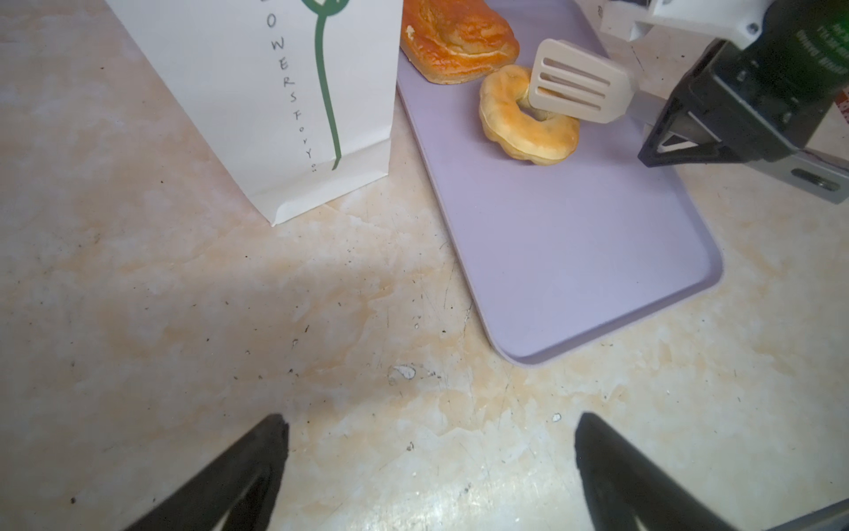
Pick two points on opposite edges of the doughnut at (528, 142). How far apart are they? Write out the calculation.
Physical size ~ 10.1 cm
Opposite edges: (485, 78), (563, 160)
Size in the image = sqrt((563 - 485)**2 + (160 - 78)**2) = 113 px
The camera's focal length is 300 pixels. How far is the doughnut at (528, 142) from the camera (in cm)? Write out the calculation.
Distance = focal length * physical size / size in the image = 300 * 10.1 / 113 = 26.8 cm
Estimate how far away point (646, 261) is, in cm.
29.4
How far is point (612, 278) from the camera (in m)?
0.28
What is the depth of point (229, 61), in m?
0.12
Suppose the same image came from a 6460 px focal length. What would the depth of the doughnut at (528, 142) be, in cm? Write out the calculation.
Distance = focal length * physical size / size in the image = 6460 * 10.1 / 113 = 577.4 cm
